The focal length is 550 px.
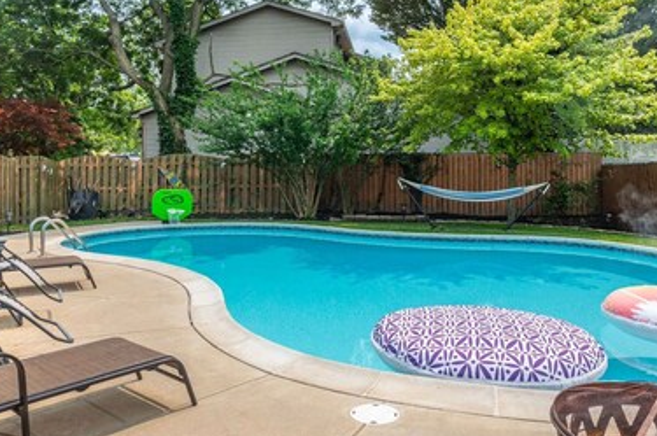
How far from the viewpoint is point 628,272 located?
26.7ft

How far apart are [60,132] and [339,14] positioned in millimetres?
11155

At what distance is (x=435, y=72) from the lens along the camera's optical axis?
11.0m

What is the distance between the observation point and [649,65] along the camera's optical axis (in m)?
10.5

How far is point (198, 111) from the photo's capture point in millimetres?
15955

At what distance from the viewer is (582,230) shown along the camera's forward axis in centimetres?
1144

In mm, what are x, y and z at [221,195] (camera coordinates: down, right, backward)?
(-598, -2813, -13998)

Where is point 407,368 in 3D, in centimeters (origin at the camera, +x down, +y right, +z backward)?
(103, 53, -385)

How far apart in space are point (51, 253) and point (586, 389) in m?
7.04

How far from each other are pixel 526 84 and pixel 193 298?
806 centimetres

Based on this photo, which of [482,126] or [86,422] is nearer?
[86,422]

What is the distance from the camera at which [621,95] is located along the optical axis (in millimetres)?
10556

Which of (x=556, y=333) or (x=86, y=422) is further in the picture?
(x=556, y=333)

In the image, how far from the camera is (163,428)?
8.24ft

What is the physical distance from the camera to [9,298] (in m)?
3.11

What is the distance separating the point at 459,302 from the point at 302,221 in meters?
6.66

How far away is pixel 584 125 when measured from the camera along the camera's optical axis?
10351 millimetres

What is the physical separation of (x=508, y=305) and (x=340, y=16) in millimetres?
15682

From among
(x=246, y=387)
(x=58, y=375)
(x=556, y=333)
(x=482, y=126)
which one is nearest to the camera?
(x=58, y=375)

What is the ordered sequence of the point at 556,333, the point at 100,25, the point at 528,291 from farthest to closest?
1. the point at 100,25
2. the point at 528,291
3. the point at 556,333

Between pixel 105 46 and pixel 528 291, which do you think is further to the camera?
pixel 105 46

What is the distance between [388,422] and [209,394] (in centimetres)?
95

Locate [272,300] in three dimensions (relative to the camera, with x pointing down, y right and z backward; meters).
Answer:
(0.98, -0.69, -6.55)
